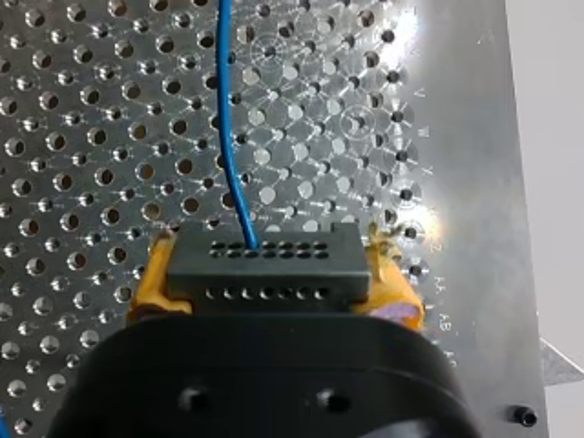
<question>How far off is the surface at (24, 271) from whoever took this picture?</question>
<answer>roughly 27.6 centimetres</answer>
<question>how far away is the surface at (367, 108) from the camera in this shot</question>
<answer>roughly 28.2 centimetres</answer>
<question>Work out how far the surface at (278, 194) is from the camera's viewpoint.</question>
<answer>roughly 28.2 centimetres</answer>
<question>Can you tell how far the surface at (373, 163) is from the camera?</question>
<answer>roughly 28.5 centimetres</answer>
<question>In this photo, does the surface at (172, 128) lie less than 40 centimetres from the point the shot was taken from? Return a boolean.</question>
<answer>true</answer>
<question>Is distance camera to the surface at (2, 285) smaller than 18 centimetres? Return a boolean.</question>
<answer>false</answer>
